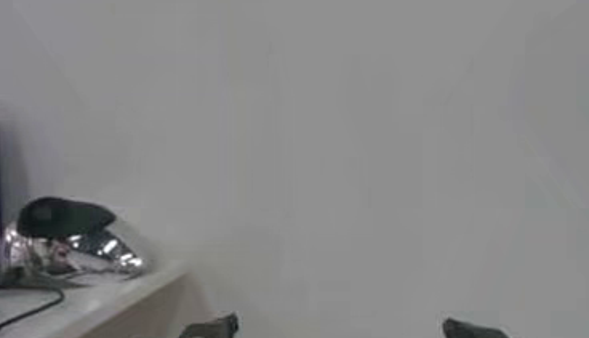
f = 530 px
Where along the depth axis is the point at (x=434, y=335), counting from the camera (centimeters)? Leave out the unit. 66.7
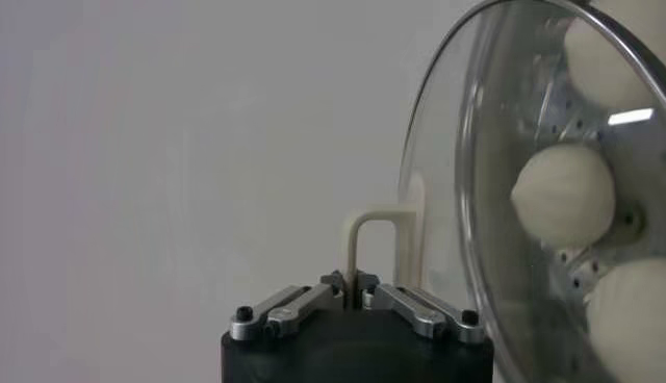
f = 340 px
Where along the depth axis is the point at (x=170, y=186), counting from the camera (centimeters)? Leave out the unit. 52.0
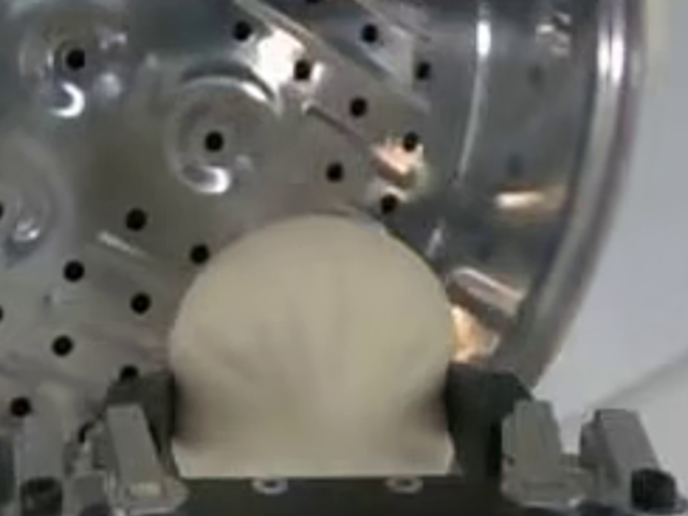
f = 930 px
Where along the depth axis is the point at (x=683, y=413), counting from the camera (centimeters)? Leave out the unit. 60.4
